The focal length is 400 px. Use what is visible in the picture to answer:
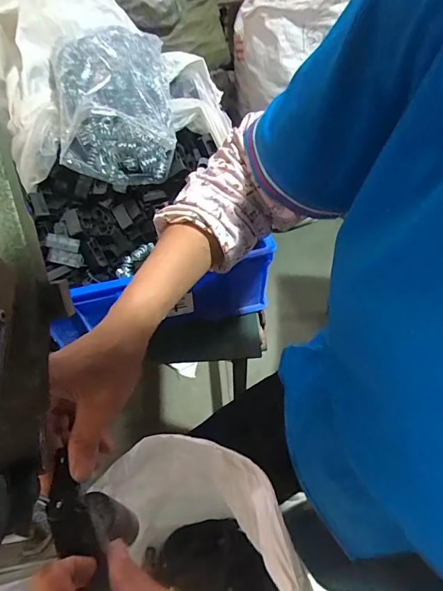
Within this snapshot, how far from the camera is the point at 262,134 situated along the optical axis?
320mm

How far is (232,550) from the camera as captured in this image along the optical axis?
89.7 centimetres

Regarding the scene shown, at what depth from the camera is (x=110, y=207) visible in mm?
614

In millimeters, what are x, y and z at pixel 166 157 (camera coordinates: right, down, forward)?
(-84, -209, 606)

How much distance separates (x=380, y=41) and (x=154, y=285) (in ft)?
0.70

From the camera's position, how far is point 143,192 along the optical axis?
0.62m

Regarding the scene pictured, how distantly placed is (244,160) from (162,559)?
0.89 m

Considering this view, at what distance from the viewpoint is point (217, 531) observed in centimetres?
91.3

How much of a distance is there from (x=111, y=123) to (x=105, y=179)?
79mm

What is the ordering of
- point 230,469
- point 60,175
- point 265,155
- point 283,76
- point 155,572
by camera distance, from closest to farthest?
point 265,155
point 230,469
point 60,175
point 155,572
point 283,76

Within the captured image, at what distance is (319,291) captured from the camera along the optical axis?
1.69 m

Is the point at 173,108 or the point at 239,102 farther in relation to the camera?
the point at 239,102

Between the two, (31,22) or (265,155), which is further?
(31,22)

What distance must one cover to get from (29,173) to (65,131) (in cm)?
8.2

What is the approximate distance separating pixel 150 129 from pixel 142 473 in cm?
49.5

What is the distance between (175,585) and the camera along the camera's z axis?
0.86 m

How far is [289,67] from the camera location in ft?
5.03

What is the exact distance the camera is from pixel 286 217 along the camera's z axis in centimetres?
37.0

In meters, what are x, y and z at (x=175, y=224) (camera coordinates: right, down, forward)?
(-0.039, -0.061, 0.346)

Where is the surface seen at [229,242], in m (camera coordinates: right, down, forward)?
(0.007, -0.046, 0.348)

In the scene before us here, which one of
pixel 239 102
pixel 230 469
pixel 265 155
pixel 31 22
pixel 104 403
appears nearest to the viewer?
pixel 104 403

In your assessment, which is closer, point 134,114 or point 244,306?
point 134,114

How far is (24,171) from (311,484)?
55.1 cm
